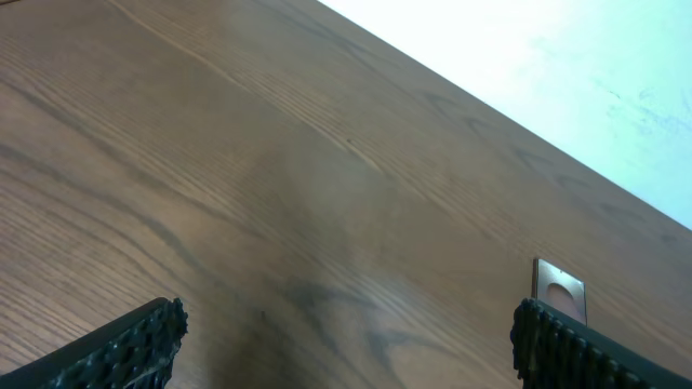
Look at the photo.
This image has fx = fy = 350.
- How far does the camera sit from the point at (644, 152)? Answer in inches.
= 25.6
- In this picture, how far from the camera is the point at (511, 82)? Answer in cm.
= 66.3
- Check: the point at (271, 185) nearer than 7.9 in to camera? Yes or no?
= no
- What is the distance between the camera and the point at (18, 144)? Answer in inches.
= 13.2
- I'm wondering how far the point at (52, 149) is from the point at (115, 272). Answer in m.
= 0.150
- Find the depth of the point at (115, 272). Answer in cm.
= 30.2
